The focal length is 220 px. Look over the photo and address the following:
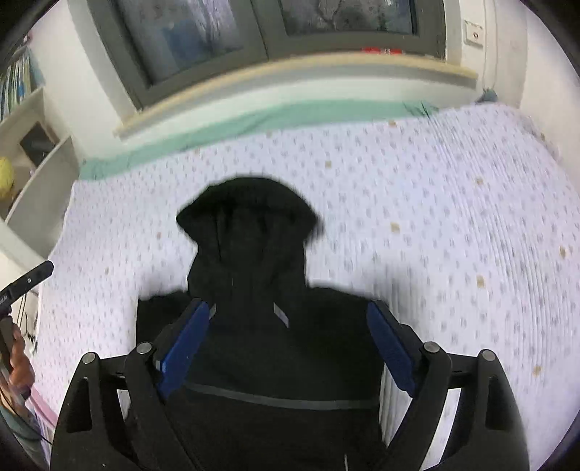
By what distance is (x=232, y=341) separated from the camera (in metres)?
0.35

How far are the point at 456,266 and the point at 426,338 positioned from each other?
15.2 centimetres

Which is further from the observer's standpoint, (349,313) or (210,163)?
(210,163)

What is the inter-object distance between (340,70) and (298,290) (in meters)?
0.62

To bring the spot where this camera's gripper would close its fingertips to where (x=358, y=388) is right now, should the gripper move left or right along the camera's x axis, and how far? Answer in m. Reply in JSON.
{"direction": "right", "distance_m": 0.106}

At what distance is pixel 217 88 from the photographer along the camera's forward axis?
0.58 metres

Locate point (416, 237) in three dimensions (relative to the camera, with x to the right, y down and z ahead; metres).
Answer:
(0.265, -0.009, 0.406)

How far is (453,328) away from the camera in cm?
29.9

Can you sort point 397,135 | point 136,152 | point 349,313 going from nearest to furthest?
point 349,313 < point 397,135 < point 136,152

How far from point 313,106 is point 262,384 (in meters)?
0.73

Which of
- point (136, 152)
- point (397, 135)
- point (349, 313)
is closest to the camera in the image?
point (349, 313)

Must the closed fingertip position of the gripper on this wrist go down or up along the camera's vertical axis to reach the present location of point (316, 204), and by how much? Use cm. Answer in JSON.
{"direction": "up", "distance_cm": 12.3}

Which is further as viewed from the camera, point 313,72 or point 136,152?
point 136,152

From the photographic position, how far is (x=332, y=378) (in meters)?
0.29

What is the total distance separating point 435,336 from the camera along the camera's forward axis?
0.31 m

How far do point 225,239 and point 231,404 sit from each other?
1.023 ft

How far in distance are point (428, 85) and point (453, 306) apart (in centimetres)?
64.2

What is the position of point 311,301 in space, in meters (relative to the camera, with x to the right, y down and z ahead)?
(0.040, 0.097, 0.354)

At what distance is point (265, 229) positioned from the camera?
1.434 ft

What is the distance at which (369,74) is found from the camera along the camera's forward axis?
49.3 cm

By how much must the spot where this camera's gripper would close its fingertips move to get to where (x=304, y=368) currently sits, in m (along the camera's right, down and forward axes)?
(0.025, 0.159, 0.177)

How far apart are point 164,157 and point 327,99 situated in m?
0.60

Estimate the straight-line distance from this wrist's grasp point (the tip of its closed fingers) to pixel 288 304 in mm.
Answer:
235

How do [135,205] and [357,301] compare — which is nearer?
[357,301]

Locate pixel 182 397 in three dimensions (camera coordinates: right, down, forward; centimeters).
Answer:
(-19.2, 28.4, 30.1)

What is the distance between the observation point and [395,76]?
0.48m

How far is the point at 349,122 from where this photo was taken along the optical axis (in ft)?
1.84
